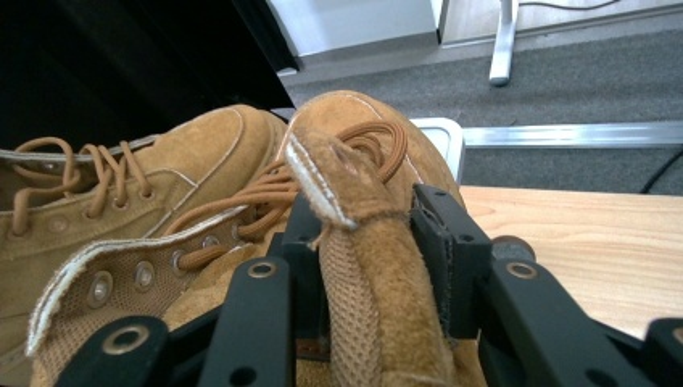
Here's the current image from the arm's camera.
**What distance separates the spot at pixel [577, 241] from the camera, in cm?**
34.0 centimetres

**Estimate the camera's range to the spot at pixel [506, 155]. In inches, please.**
45.0 inches

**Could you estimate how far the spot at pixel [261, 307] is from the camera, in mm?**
62 millimetres

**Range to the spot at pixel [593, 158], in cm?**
102.9 centimetres

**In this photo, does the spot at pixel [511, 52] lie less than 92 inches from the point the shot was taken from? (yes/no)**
yes

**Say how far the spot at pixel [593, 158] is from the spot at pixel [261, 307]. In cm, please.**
123.7 centimetres

